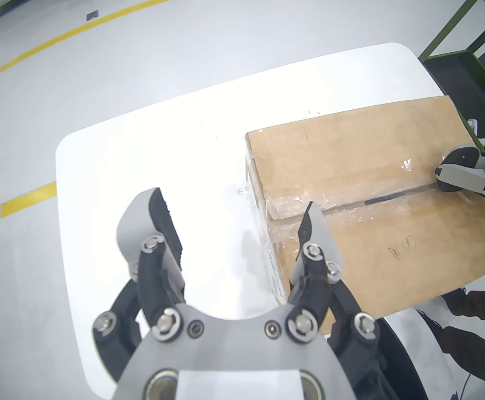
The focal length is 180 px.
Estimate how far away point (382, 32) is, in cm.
124.1
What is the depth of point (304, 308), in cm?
6.4
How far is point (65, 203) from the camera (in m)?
0.390
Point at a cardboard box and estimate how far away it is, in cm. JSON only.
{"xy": [408, 249], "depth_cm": 18.7}
